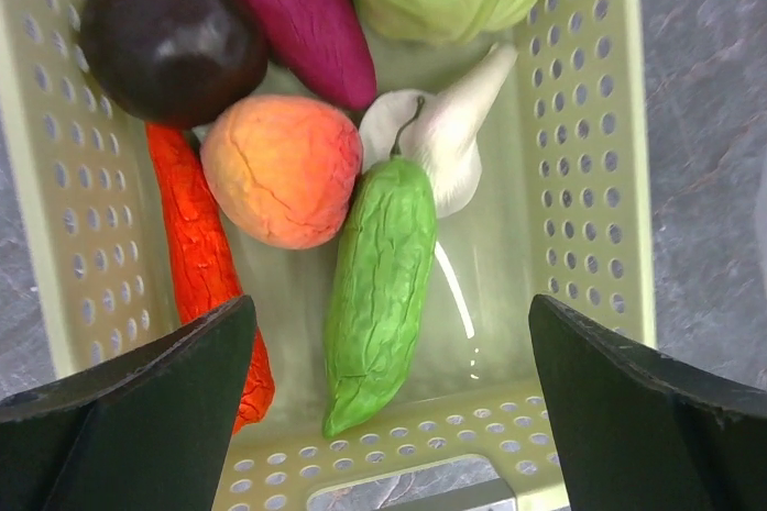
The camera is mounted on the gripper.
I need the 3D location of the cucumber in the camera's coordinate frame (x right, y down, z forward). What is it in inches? (-0.1, -0.3, 7.6)
